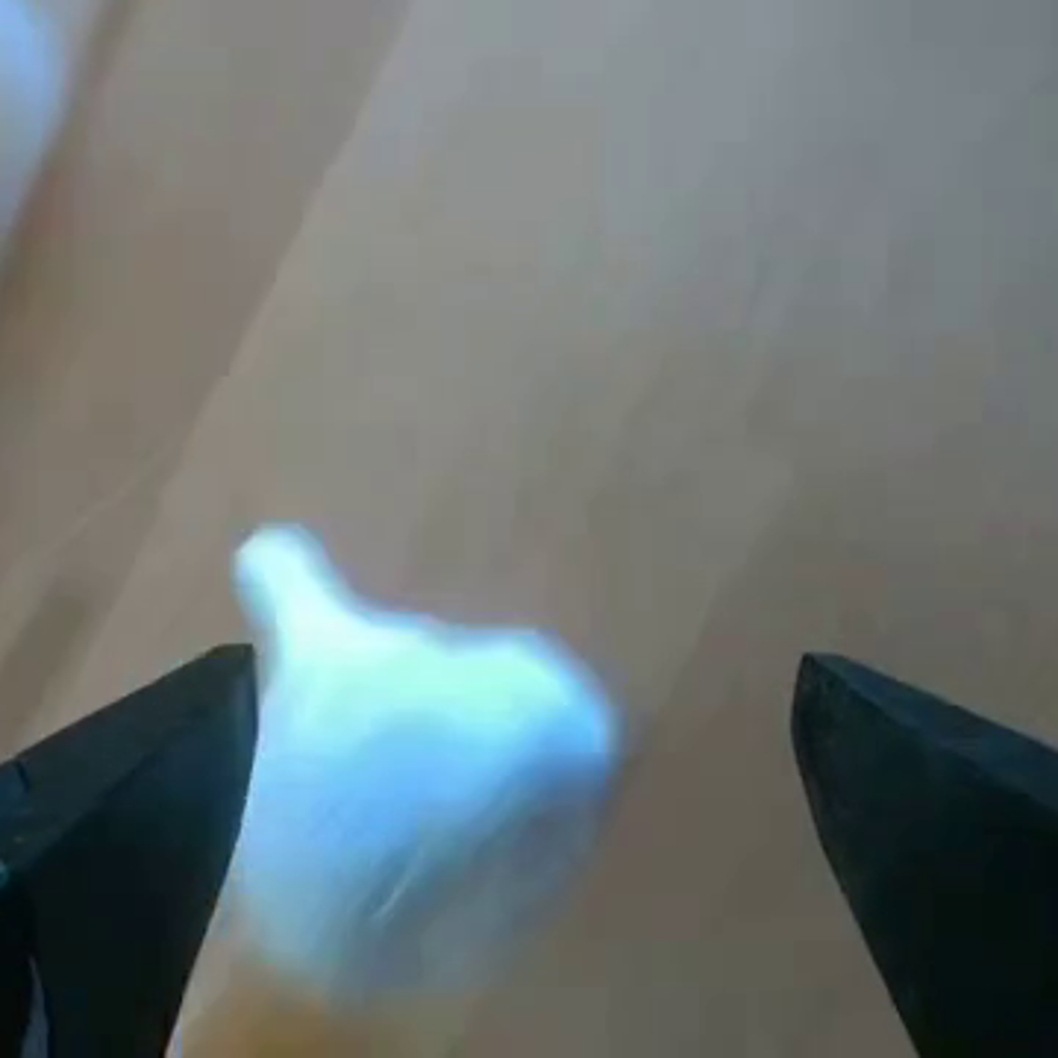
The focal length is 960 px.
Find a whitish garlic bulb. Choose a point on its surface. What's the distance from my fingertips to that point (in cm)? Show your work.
Where the fingertips would meet: pixel (514, 705), depth ~ 11.0 cm
Whitish garlic bulb: pixel (418, 756), depth ~ 16.8 cm
Ahead = object depth - fingertip depth = 16.8 - 11.0 = 5.8 cm
Right of the fingertips ~ -1.1 cm
Down from the fingertips ~ 1.9 cm
Total distance = sqrt(ahead**2 + right**2 + down**2) = sqrt(5.8**2 + (-1.1)**2 + 1.9**2) = 6.2 cm
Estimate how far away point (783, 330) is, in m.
0.153
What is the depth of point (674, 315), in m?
0.156
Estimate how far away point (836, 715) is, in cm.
9.4
